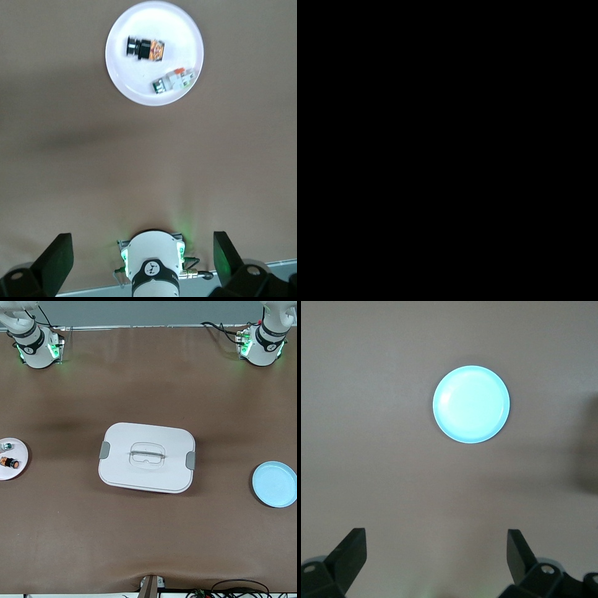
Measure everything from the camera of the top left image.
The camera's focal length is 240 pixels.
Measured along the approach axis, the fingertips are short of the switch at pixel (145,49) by 0.294 metres.
